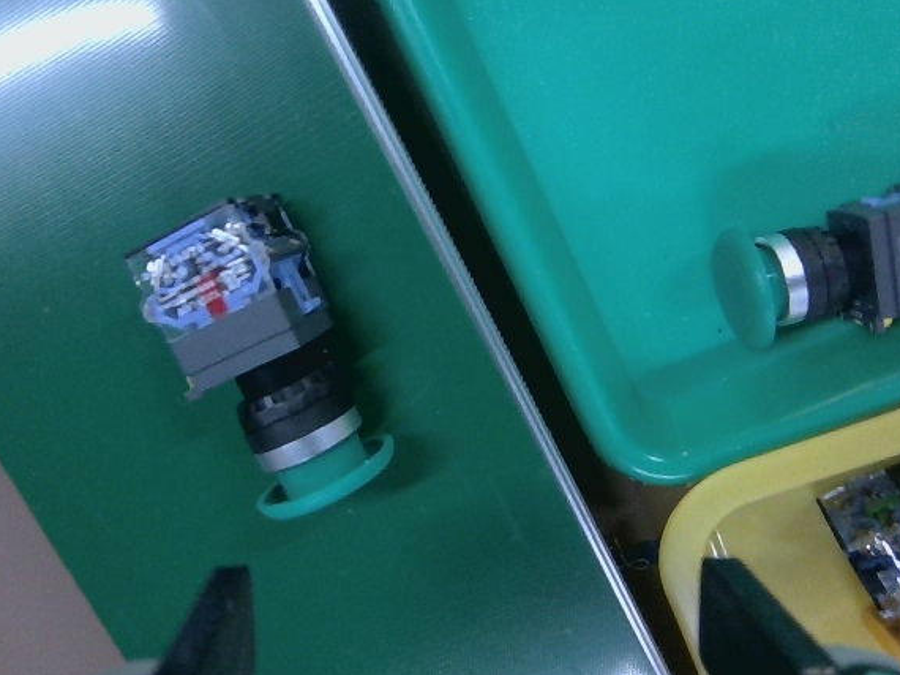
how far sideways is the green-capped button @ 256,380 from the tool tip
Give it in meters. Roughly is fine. 0.05 m to the left, more or less.
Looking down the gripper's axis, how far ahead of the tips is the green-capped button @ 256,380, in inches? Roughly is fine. 1 in along the approach axis.
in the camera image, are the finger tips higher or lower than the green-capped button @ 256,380 In the camera image, the finger tips appear lower than the green-capped button @ 256,380.
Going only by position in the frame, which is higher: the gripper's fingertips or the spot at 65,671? In the frame, the gripper's fingertips appear higher than the spot at 65,671.
